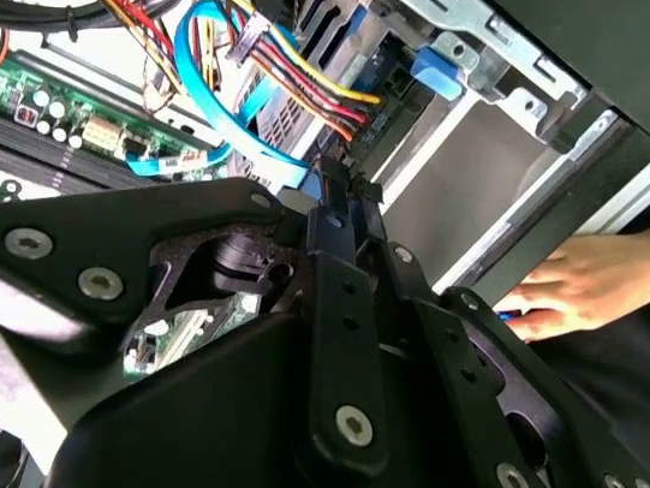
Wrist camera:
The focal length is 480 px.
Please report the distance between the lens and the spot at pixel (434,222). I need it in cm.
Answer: 25.0cm.
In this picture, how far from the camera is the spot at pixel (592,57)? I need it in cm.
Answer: 14.3cm.
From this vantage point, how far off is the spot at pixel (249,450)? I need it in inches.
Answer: 2.5in.
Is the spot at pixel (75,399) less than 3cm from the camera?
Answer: No.
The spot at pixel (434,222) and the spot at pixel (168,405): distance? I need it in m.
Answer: 0.205m.
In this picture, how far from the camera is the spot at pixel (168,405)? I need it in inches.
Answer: 2.5in.
